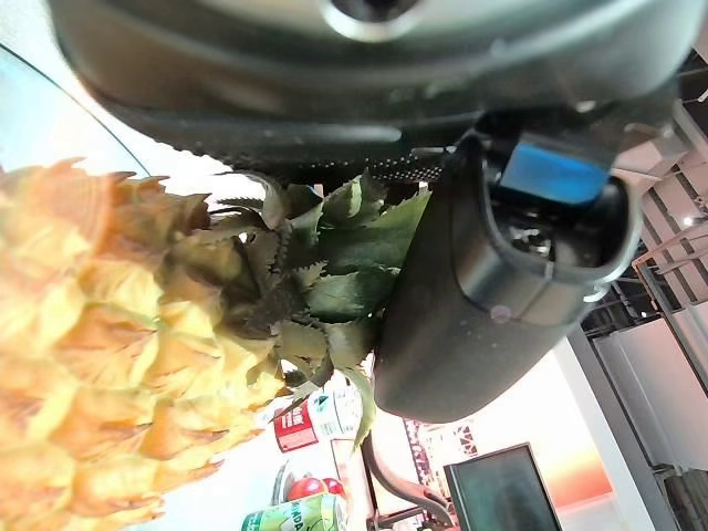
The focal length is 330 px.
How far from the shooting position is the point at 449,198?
6.6 cm

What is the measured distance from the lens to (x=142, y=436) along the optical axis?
0.091 m

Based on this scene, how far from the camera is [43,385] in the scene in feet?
0.255

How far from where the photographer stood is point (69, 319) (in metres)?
0.080

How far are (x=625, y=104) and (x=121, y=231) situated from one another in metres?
0.115

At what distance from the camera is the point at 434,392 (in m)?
0.081

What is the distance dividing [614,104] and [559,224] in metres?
0.021

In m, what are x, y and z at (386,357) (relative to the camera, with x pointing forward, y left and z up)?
(0.085, -0.005, -0.020)

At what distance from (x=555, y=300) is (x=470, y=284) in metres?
0.015

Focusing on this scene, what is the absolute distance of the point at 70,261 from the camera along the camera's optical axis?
0.262ft

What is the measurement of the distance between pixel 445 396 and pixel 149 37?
86mm

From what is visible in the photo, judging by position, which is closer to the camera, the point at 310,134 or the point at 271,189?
the point at 310,134

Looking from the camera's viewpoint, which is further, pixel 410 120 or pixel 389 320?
pixel 389 320

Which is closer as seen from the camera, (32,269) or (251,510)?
(32,269)

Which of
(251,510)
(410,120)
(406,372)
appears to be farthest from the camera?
(251,510)

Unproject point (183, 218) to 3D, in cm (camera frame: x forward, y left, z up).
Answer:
(9.4, 5.3, 1.8)

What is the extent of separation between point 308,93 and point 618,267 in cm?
6.3

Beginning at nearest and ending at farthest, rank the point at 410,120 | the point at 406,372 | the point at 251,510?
the point at 410,120 → the point at 406,372 → the point at 251,510

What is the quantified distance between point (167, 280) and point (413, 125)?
0.242 ft

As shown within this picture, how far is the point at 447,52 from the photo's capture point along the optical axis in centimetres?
4.7

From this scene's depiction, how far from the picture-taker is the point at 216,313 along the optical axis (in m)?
0.091

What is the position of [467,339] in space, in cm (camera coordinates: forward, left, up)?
(6.7, -2.0, -1.2)

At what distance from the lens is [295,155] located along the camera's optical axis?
0.222 ft
